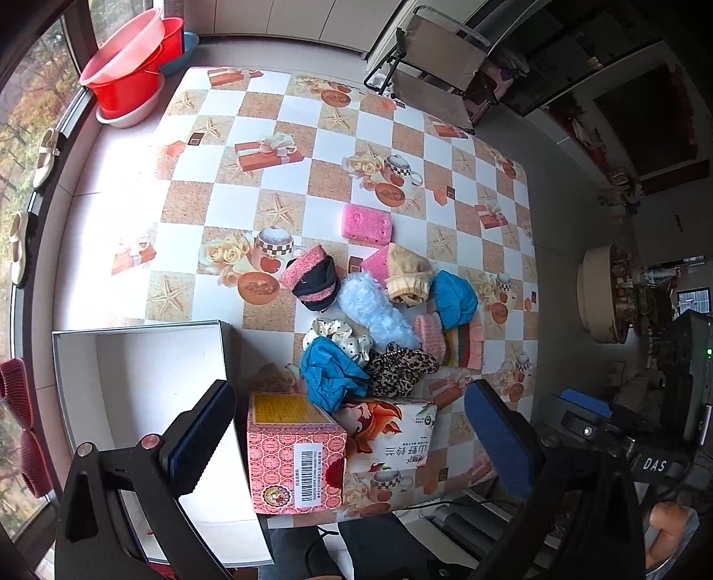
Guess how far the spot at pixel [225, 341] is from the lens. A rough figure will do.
25 cm

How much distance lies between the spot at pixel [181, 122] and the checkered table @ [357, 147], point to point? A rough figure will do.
29 cm

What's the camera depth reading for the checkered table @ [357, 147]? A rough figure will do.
39 cm

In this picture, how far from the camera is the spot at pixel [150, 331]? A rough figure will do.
27 cm

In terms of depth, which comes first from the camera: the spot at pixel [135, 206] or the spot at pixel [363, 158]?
the spot at pixel [135, 206]

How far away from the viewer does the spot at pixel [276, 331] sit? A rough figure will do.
33 cm

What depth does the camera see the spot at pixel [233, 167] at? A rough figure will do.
32 cm

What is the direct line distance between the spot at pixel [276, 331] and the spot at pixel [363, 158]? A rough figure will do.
30 cm

